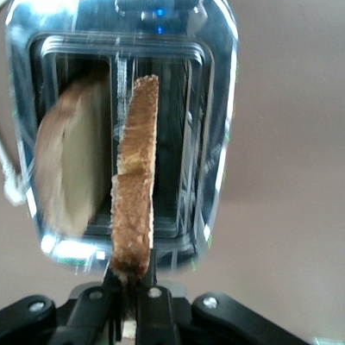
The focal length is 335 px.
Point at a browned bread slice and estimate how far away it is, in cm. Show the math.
Position in the image: (136, 181)
Opposite edges: (111, 177), (153, 179)
Span in the image = √((153 - 111)² + (179 - 177)²) = 42 px
Actual span ≈ 1.7 cm
Distance from the camera = focal length · actual span / span in the image = 335 · 1.7 / 42 = 13.6 cm
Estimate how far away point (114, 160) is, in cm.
25.7
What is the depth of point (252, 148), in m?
0.440
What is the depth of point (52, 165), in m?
0.202
